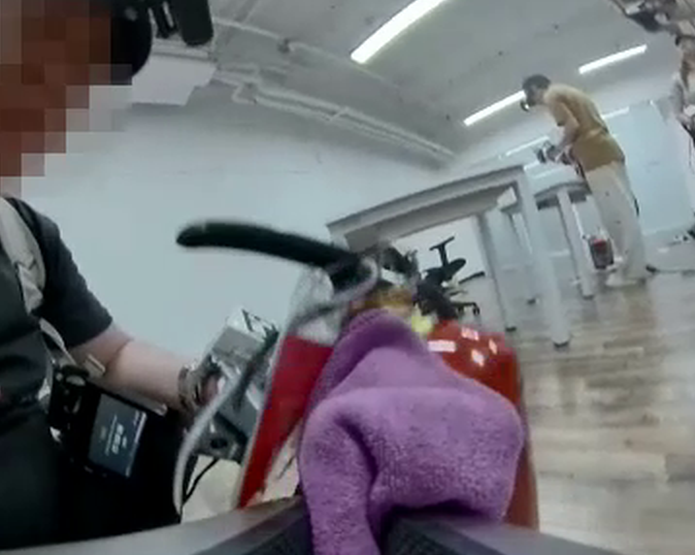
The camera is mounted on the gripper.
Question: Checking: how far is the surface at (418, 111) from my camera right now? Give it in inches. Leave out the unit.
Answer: 203.7

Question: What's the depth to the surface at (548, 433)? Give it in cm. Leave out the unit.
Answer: 52.2

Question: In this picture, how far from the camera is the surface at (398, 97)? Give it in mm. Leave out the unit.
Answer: 4731

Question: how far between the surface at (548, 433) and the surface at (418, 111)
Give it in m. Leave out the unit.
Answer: 5.801

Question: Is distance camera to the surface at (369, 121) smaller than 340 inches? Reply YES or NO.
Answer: YES

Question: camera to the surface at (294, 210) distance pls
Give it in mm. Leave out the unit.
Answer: 3307

